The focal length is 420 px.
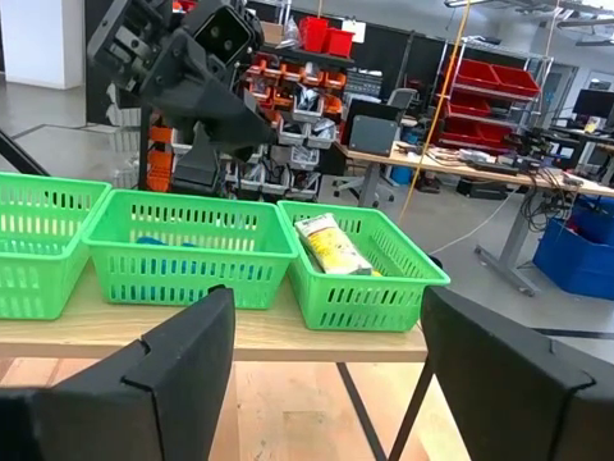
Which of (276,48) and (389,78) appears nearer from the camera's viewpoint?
(276,48)

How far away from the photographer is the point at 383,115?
2.25 m

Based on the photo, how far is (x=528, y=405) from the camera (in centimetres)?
6.7

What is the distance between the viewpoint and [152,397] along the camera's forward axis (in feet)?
0.18

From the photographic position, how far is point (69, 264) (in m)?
0.26

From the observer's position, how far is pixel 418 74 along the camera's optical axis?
4.51 meters

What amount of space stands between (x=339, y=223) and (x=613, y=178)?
235.46 inches

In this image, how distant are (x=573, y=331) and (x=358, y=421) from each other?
99.70 inches

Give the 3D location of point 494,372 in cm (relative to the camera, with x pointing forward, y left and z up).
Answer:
(7.5, -3.4, -2.6)

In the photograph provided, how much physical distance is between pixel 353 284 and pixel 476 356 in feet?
0.73

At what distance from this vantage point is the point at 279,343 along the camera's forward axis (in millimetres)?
302

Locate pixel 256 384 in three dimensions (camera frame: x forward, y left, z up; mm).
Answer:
(461, 58, -174)

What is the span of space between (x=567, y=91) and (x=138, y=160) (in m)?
4.62

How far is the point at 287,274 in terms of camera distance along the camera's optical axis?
0.39 metres

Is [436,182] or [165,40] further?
[436,182]

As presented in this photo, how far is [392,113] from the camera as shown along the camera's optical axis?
7.396ft

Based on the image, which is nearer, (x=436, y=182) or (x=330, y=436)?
(x=330, y=436)
